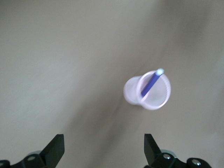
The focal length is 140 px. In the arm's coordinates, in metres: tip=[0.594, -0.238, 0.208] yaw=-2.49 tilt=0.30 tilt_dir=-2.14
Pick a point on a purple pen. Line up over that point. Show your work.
Purple pen: pixel (150, 85)
Where the gripper would land: (88, 109)
Gap right in the picture: about 0.148 m
Gap up in the picture: about 0.063 m
Picture right, in the arm's axes = (cos(yaw), sin(yaw)) = (cos(-2.49), sin(-2.49)) = (-0.795, -0.606)
Picture up, in the arm's axes = (-sin(yaw), cos(yaw)) = (0.606, -0.795)
Move = gap right * picture right + gap up * picture up = 0.148 * (-0.795, -0.606) + 0.063 * (0.606, -0.795) = (-0.079, -0.140) m
Goal = tip + move = (0.594, -0.238) + (-0.079, -0.140) = (0.515, -0.378) m
Distance to move = sqrt((-0.079)^2 + (-0.140)^2) = 0.161 m
Lined up already (within 0.02 m)? 0.161 >= 0.02, so no
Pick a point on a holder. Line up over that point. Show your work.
Holder: pixel (147, 91)
Where the gripper would land: (88, 109)
Gap right in the picture: about 0.148 m
Gap up in the picture: about 0.048 m
Picture right, in the arm's axes = (cos(yaw), sin(yaw)) = (cos(-2.49), sin(-2.49)) = (-0.795, -0.606)
Picture up, in the arm's axes = (-sin(yaw), cos(yaw)) = (0.606, -0.795)
Move = gap right * picture right + gap up * picture up = 0.148 * (-0.795, -0.606) + 0.048 * (0.606, -0.795) = (-0.089, -0.128) m
Goal = tip + move = (0.594, -0.238) + (-0.089, -0.128) = (0.505, -0.366) m
Distance to move = sqrt((-0.089)^2 + (-0.128)^2) = 0.156 m
Lined up already (within 0.02 m)? 0.156 >= 0.02, so no
